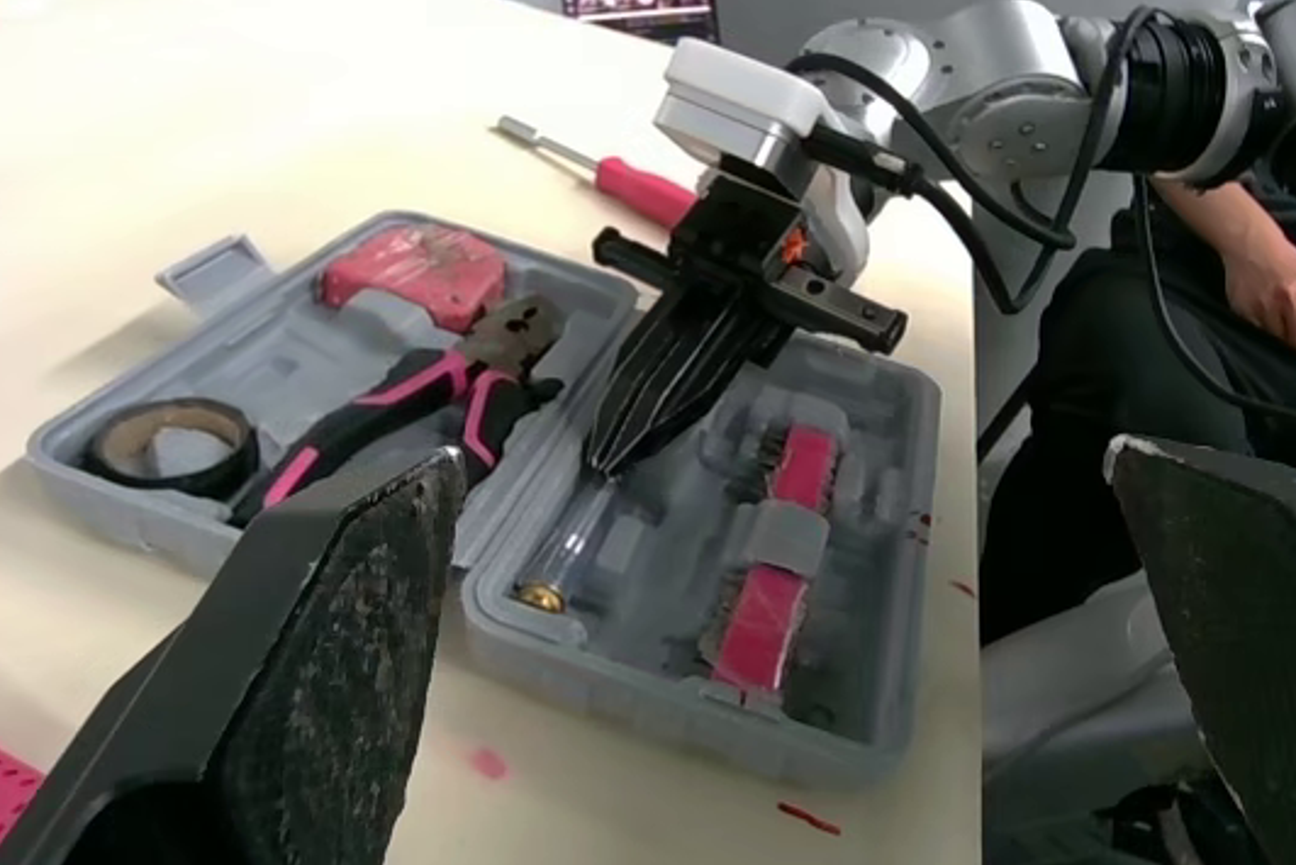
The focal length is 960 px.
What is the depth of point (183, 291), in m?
0.31
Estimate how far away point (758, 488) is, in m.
0.31
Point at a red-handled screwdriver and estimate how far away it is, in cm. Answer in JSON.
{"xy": [658, 198], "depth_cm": 48.9}
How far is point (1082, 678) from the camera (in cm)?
43.5
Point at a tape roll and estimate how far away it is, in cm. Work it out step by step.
Location: (118, 459)
Edge pixels: (98, 432), (257, 456)
Size in pixels = √((257 − 98)² + (456 − 432)²) = 161 px
Real size ≈ 4.6 cm
Depth = focal length × real size ÷ size in pixels = 960 × 4.6 ÷ 161 = 27.4 cm
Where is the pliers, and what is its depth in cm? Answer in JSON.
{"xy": [486, 369], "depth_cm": 32.8}
